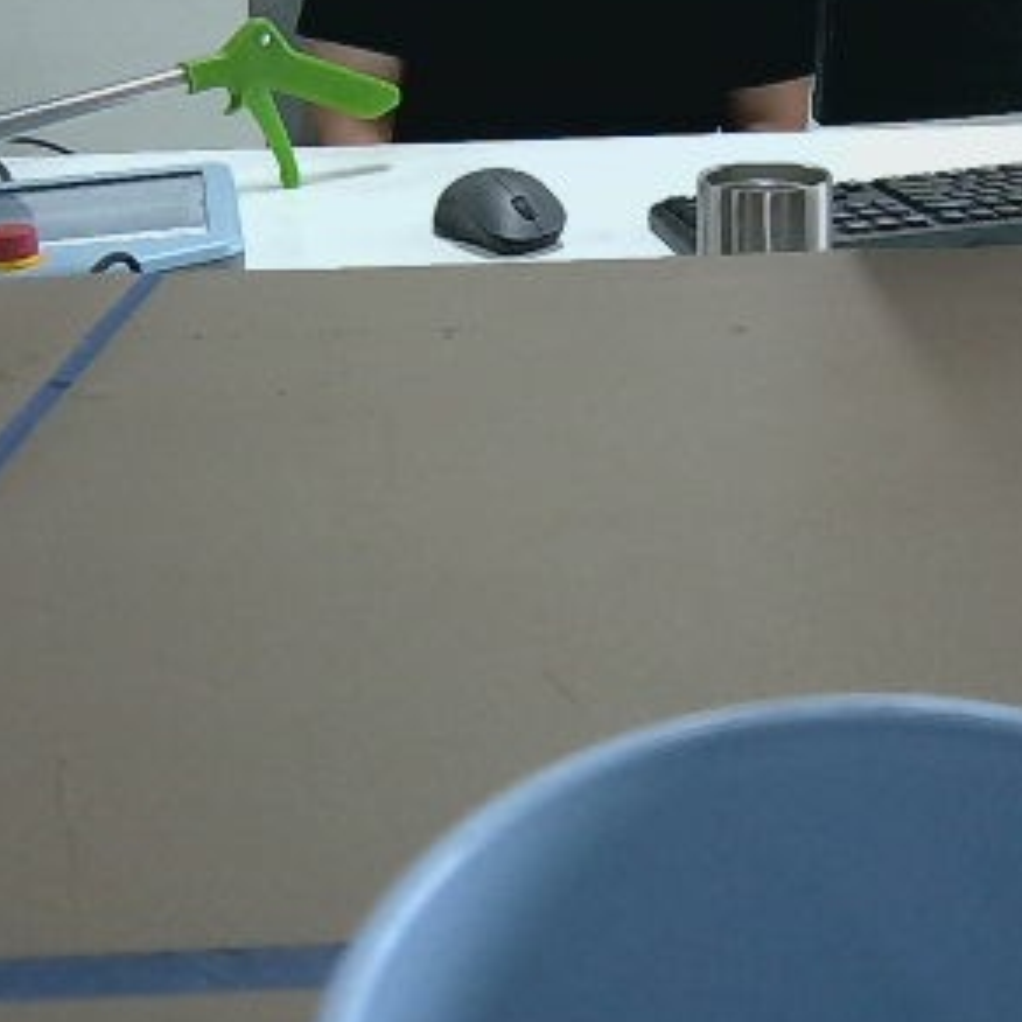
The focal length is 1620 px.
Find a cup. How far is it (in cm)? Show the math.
Pixel: (750, 204)
Endpoints: (698, 208), (827, 208)
Span in pixels = 827 - 698 = 129 px
Actual span ≈ 5.4 cm
Distance = focal length * actual span / span in pixels = 1620 * 5.4 / 129 = 67.8 cm
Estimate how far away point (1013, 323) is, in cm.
56.3
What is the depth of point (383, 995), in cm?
15.7
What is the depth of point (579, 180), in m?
1.19
